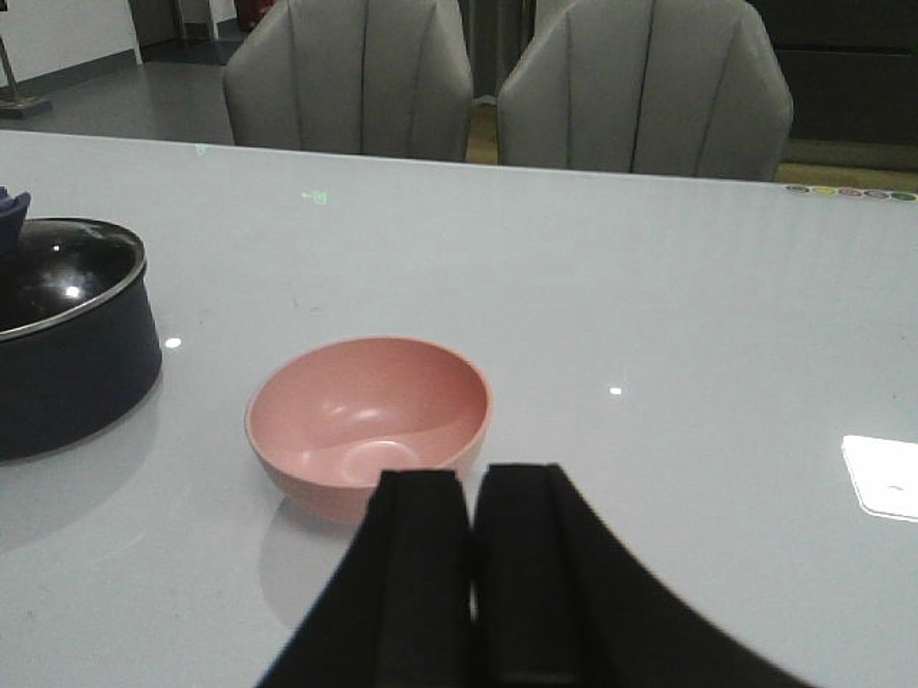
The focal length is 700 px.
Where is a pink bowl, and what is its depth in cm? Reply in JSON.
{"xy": [367, 416], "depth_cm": 44.3}
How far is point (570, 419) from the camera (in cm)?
46.6
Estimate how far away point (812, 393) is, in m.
0.489
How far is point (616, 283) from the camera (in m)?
0.627
